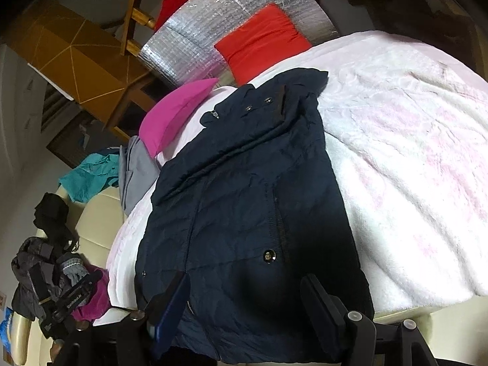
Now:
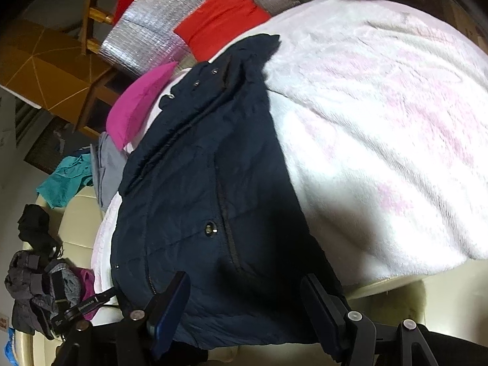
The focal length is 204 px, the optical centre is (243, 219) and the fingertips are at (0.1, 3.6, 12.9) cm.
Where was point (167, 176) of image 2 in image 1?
[216, 196]
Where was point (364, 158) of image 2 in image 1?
[405, 210]
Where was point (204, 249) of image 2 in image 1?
[260, 274]
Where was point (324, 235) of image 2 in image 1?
[370, 272]
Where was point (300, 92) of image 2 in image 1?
[356, 140]
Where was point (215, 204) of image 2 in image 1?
[276, 234]
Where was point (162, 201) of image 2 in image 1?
[211, 220]
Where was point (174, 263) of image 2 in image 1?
[223, 282]
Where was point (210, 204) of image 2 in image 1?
[269, 233]
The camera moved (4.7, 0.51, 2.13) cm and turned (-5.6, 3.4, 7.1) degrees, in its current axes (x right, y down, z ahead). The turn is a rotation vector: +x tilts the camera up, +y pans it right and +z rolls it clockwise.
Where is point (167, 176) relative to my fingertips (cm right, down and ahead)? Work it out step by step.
Same point in image 1: (216, 196)
Lens distortion: too large to triangulate
Estimated depth ≈ 28.2 cm
Right of the camera ≈ -11.3 cm
Down from the camera ≈ -6.4 cm
Offset = (right, down, depth) − fingertips = (-11.3, -6.4, 28.2) − (0.1, 3.6, 12.9) = (-11.4, -10.0, 15.3) cm
Would the fingertips close on that exact spot? no
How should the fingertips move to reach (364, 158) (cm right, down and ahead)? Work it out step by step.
Same point in image 1: (405, 210)
Lens distortion: too large to triangulate
Estimated depth ≈ 12.7 cm
Right of the camera ≈ 9.0 cm
Down from the camera ≈ -4.5 cm
Offset = (right, down, depth) − fingertips = (9.0, -4.5, 12.7) − (0.1, 3.6, 12.9) = (8.9, -8.1, -0.2) cm
Would the fingertips close on that exact spot? no
